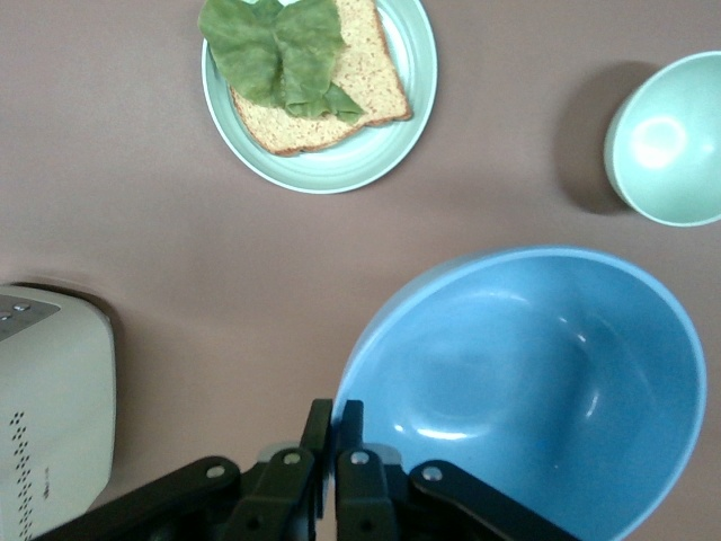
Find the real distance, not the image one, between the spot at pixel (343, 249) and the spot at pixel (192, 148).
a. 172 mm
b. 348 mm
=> a
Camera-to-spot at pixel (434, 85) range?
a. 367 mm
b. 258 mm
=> a
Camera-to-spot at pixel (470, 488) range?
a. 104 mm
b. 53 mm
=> a
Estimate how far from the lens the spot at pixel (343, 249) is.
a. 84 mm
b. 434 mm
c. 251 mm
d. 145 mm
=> b
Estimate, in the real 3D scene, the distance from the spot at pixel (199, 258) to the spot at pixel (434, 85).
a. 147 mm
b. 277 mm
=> b
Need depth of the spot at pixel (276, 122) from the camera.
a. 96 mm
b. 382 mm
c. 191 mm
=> b
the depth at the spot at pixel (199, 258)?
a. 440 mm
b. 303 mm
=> a
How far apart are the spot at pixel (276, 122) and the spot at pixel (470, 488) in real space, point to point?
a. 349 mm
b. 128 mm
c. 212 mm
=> a
